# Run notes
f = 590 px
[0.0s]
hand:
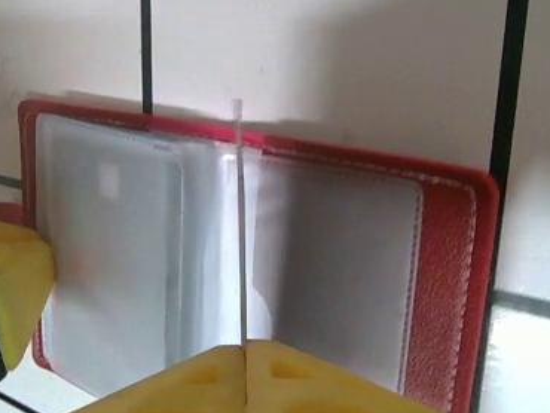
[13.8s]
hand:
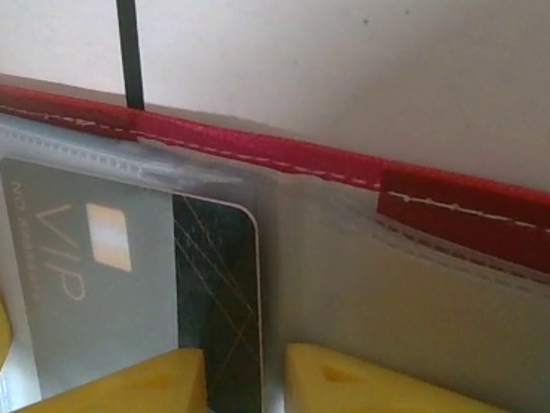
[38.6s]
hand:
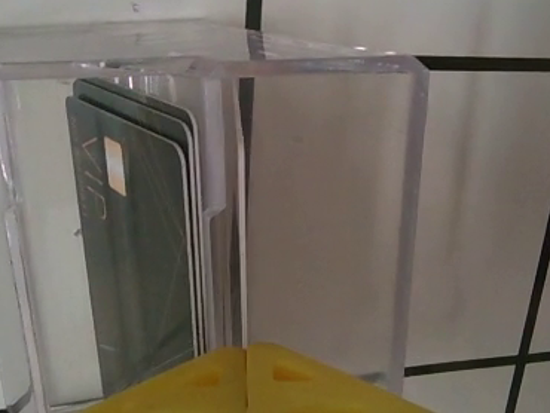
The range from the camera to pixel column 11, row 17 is 12.6 cm.
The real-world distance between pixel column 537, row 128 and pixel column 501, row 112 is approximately 1.4 cm.
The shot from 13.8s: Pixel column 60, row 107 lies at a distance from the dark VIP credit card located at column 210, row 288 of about 4.3 cm.
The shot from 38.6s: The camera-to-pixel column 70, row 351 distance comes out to 15.9 cm.
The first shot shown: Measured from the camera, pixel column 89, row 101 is 18.6 cm away.
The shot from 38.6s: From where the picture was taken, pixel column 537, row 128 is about 17.6 cm away.
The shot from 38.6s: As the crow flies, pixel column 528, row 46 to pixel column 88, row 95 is 12.1 cm.
